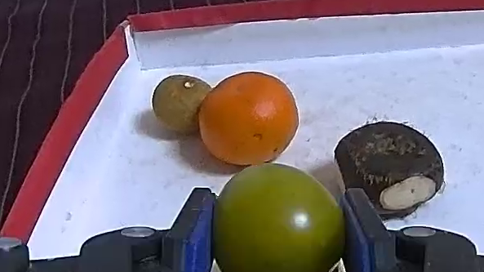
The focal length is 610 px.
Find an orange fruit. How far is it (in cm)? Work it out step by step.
Pixel: (249, 119)
Edges: (199, 129), (296, 108)
Size in the image = sqrt((296 - 199)^2 + (129 - 108)^2) = 99 px
Physical size ≈ 4.2 cm
Depth = focal length * physical size / size in the image = 610 * 4.2 / 99 = 25.9 cm
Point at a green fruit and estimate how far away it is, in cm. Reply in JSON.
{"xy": [276, 237], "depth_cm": 13.1}
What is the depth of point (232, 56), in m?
0.34
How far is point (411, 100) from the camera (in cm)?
29.8
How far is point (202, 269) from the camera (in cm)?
11.9
